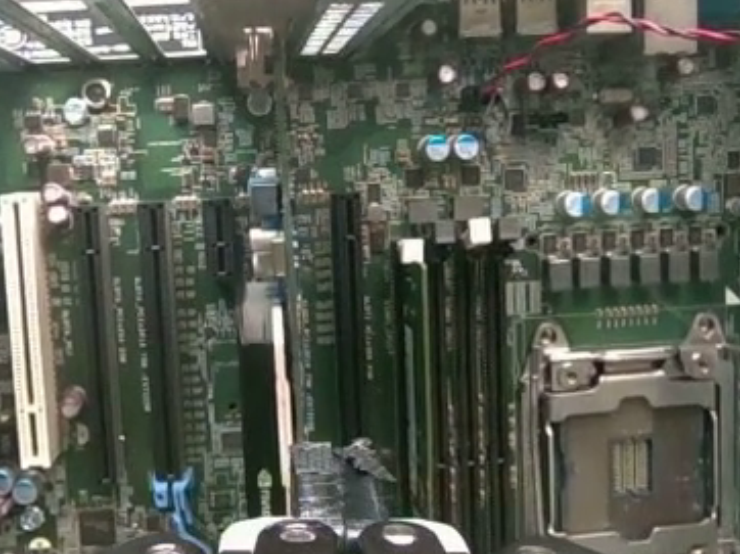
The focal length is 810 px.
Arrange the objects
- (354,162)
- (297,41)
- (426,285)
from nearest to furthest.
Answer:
(297,41) < (426,285) < (354,162)

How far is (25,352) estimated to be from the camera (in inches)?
9.56

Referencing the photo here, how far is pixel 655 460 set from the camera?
291mm

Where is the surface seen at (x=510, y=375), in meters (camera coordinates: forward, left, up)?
(0.279, -0.047, -0.033)

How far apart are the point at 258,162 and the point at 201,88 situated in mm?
30

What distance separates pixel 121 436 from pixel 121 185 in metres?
0.082

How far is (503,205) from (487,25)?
0.059 metres

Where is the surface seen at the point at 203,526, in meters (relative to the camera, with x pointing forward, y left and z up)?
(0.271, 0.056, -0.083)

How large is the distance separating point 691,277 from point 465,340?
0.268ft

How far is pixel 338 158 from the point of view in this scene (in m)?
0.261

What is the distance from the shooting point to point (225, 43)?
0.212 m

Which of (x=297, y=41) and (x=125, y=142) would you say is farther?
(x=125, y=142)

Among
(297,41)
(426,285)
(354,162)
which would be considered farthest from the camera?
(354,162)

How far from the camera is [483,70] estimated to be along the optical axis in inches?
10.36

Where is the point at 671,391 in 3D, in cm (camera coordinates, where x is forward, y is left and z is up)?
(28.5, -10.2, -3.8)

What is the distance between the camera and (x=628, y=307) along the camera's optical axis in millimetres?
283

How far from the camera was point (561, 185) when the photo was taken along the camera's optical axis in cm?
27.4

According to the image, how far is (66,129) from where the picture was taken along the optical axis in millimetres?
247

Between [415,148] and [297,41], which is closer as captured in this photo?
[297,41]

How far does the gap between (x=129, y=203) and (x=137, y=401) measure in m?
0.065

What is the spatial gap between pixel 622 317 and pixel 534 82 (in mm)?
87

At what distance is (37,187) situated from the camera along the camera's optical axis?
0.247m

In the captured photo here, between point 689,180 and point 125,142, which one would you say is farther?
point 689,180
